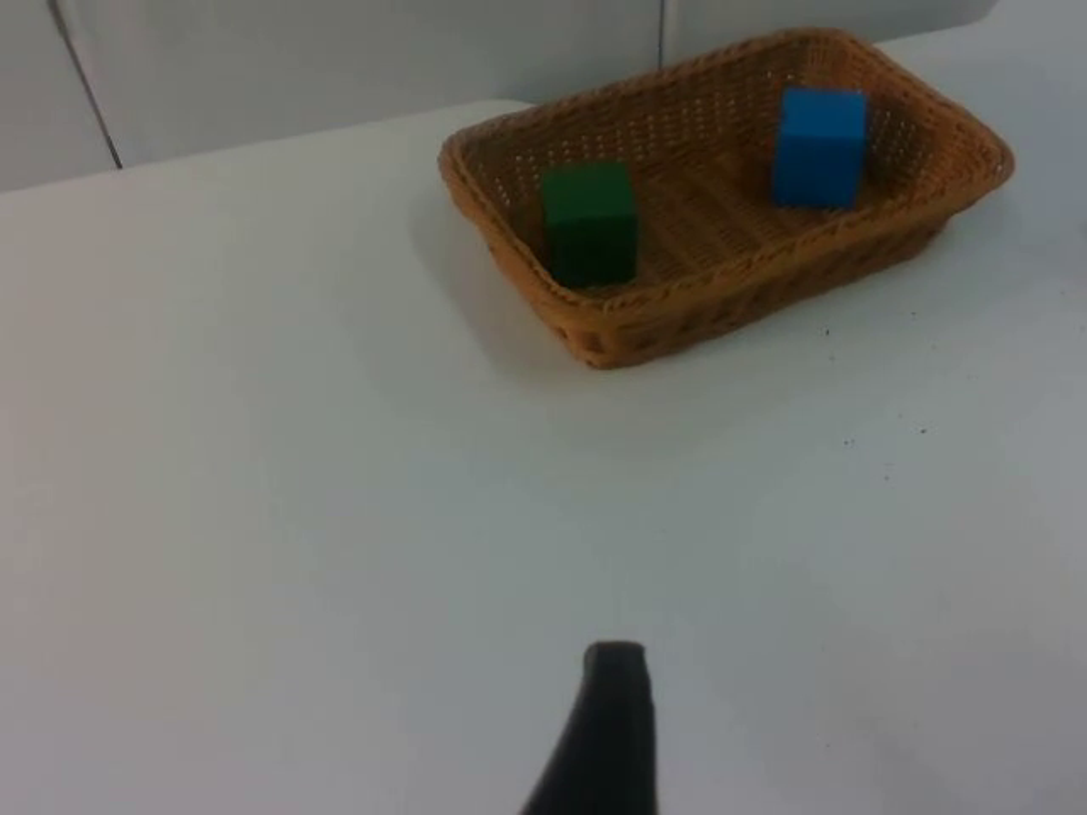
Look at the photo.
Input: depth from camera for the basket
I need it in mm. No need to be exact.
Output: 551 mm
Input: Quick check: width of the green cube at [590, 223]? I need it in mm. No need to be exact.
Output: 50 mm
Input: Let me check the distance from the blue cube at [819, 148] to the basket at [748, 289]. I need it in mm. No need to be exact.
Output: 122 mm
